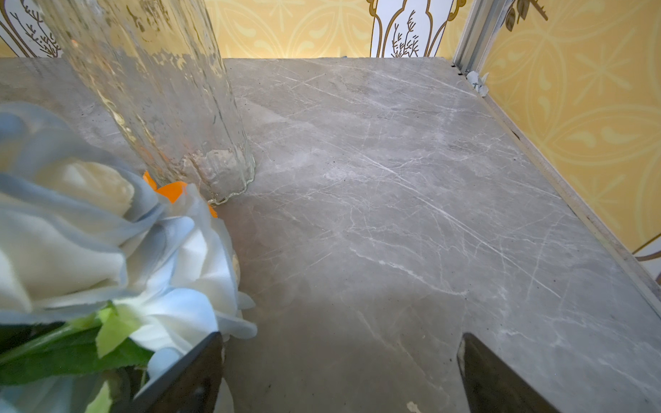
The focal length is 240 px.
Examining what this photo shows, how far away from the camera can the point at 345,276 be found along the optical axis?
17.9 centimetres

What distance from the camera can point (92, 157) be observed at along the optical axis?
0.09 meters

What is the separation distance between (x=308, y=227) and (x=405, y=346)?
106 mm

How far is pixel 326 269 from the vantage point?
0.595 feet

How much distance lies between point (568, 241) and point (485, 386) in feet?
0.68

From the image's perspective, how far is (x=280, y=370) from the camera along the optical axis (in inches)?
5.61

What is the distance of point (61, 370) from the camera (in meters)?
0.09

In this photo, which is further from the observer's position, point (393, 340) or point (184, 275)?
point (393, 340)

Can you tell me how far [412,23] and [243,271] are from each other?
0.45m

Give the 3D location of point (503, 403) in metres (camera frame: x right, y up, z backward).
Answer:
(0.048, -0.051, -0.066)

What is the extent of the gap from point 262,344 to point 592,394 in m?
0.20

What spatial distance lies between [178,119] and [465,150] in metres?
0.28

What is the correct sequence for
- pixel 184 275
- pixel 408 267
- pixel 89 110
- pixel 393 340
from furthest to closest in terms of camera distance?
pixel 89 110 > pixel 408 267 > pixel 393 340 > pixel 184 275

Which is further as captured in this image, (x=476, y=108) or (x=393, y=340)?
(x=476, y=108)

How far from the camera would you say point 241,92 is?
0.34 m

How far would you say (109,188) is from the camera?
0.09 m

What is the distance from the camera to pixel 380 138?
11.16 inches

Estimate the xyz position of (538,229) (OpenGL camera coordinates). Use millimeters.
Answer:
(187, -19, -212)

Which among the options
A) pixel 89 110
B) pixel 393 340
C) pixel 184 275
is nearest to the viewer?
pixel 184 275

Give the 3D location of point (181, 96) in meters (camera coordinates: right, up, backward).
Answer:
(-0.090, 0.062, -0.150)

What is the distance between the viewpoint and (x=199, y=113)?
0.16 meters

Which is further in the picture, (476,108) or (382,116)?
(476,108)

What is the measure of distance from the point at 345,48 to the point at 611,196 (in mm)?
402
